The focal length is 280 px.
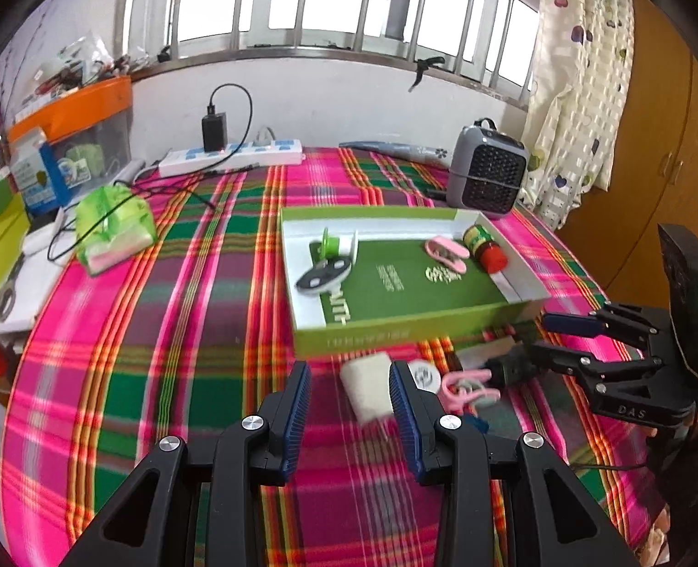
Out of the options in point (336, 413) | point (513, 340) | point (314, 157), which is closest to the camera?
point (336, 413)

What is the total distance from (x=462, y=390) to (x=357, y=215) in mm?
195

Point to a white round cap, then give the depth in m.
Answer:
[424, 376], 0.170 m

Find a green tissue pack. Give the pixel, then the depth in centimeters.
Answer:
(114,222), 21.4 centimeters

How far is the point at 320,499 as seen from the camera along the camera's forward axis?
0.122 m

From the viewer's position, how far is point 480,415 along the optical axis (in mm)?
169

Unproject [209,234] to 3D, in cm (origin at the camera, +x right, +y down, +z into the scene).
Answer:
(-15.1, -5.5, 27.8)

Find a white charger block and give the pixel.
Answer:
(368, 387)

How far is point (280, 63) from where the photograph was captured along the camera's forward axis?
0.465 meters

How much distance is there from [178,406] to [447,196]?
0.397 m

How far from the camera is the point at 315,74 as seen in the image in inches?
19.78

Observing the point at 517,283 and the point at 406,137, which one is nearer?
the point at 517,283

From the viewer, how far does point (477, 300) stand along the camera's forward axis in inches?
9.93

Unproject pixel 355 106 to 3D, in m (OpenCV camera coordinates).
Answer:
(0.016, -0.421, 0.577)

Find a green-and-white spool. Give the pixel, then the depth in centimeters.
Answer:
(337, 246), 24.5 centimeters

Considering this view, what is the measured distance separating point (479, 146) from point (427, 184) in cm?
13.7

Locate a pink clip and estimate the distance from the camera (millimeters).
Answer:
[467,387], 171 millimeters

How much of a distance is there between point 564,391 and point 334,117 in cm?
67.1

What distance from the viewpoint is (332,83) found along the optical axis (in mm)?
526

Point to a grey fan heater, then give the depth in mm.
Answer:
[485,172], 329 mm

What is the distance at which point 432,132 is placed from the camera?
2.177 ft

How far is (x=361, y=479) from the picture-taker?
0.134 m

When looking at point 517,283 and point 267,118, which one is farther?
point 267,118
